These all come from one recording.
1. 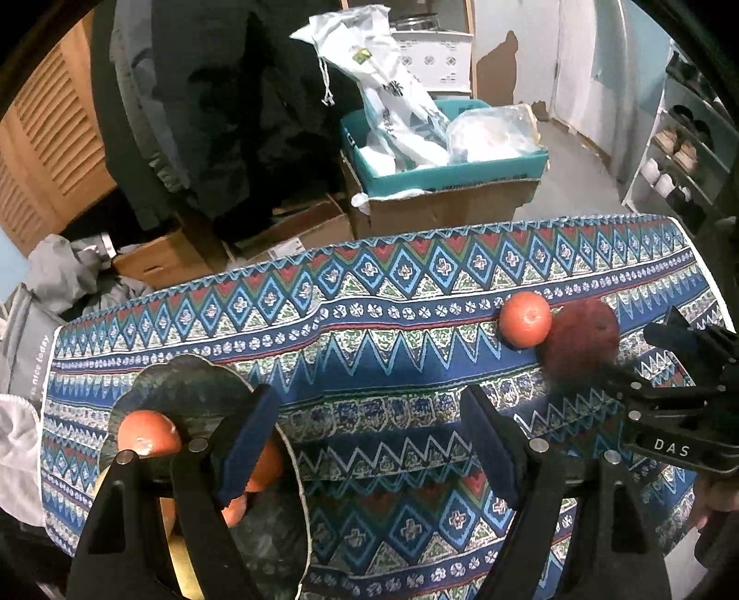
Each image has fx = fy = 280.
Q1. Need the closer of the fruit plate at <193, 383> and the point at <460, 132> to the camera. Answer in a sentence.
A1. Between the fruit plate at <193, 383> and the point at <460, 132>, the one closer to the camera is the fruit plate at <193, 383>.

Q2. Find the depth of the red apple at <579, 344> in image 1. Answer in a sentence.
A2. Along the camera's viewing axis, the red apple at <579, 344> in image 1 is 16.7 cm out.

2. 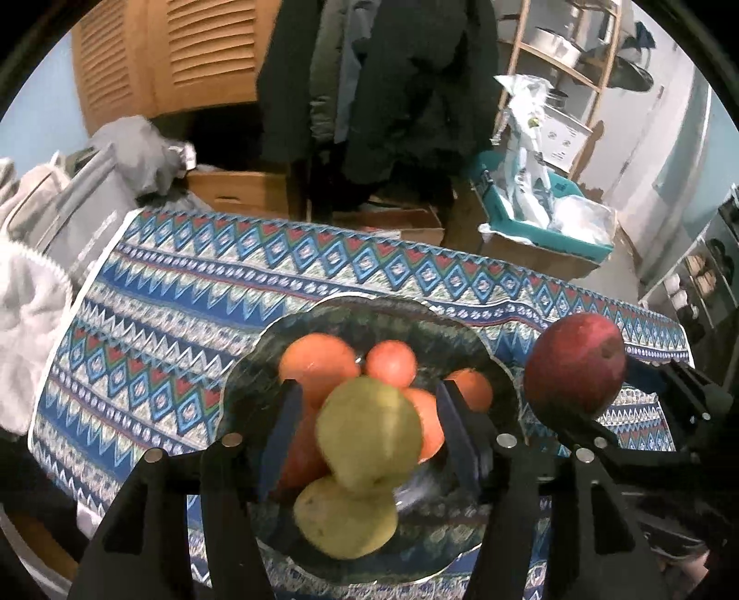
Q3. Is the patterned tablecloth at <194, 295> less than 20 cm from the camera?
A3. No

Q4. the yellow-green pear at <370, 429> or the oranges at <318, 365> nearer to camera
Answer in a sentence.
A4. Between the yellow-green pear at <370, 429> and the oranges at <318, 365>, the one more in the foreground is the yellow-green pear.

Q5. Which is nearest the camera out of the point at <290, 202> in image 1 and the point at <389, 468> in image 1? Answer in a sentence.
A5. Between the point at <290, 202> in image 1 and the point at <389, 468> in image 1, the one closer to the camera is the point at <389, 468> in image 1.

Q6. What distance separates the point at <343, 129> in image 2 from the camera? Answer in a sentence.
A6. The point at <343, 129> in image 2 appears at a camera distance of 44.1 cm.

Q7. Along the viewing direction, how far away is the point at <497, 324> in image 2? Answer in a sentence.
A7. The camera depth at the point at <497, 324> in image 2 is 28.6 cm.

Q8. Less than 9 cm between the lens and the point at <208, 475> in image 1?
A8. Yes

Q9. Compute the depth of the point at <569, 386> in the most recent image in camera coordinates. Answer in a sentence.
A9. The point at <569, 386> in the most recent image has a depth from the camera of 11.9 cm.

